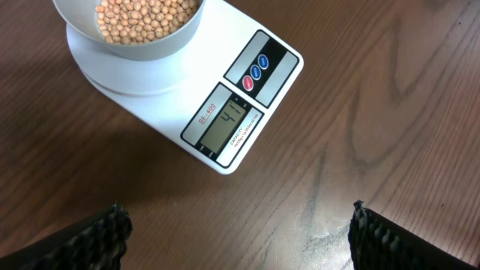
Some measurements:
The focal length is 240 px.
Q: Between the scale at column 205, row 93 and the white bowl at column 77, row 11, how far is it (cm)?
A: 11.9
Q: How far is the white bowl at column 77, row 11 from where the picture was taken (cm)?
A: 18.9
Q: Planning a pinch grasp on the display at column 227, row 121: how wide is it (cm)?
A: 1.9
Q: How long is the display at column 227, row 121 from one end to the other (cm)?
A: 5.2
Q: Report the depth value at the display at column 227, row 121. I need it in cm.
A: 23.6
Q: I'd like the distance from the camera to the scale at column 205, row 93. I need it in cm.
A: 23.6
